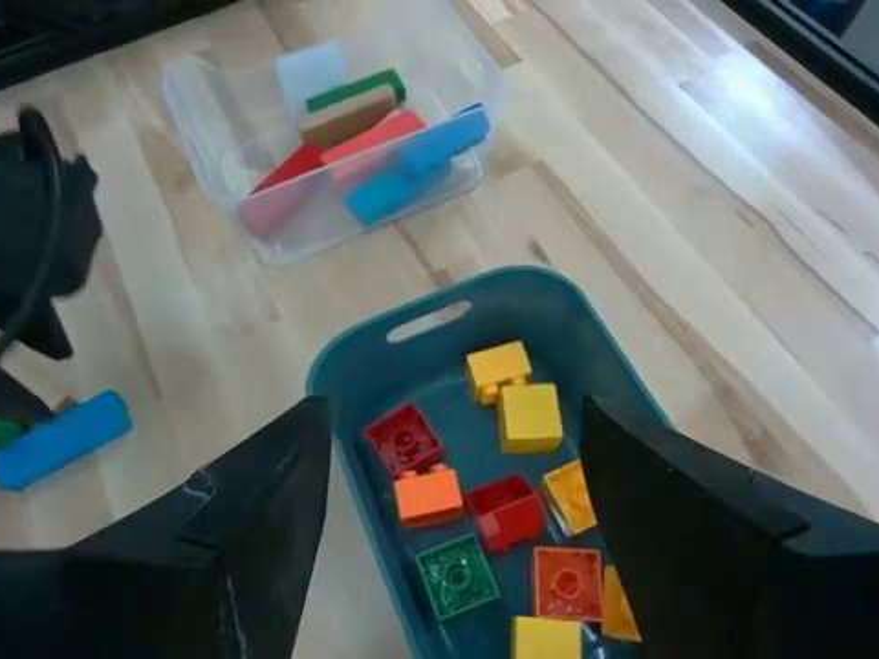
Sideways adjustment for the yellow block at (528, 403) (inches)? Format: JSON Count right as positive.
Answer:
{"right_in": 2.0}
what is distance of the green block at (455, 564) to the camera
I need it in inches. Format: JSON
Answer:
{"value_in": 11.7}
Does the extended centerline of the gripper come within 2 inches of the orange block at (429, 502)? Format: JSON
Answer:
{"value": false}
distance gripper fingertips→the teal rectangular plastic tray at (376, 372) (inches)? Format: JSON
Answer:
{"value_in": 8.4}
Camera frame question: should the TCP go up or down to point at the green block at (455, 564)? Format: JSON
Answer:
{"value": "down"}
